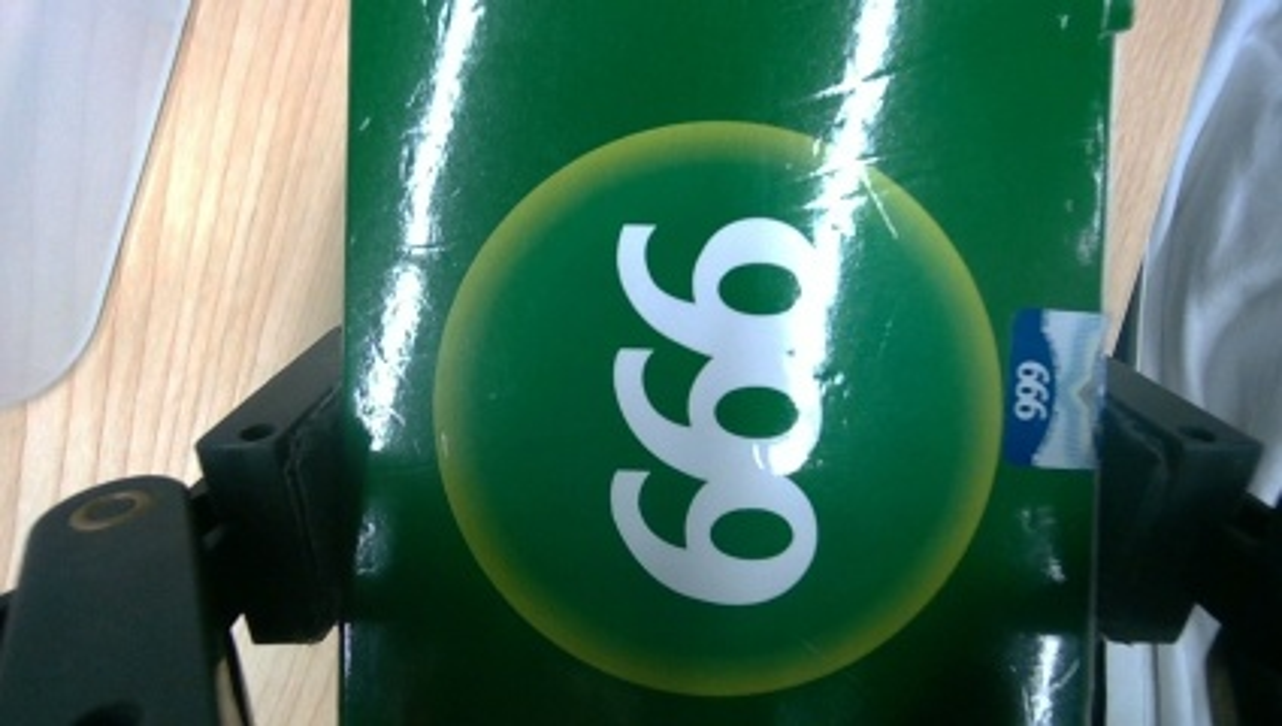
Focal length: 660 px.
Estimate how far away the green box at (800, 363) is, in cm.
6.6
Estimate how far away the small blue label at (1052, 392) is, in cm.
6.4
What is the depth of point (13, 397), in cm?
14.1
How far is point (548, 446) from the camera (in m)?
0.07
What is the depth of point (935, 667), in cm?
6.6
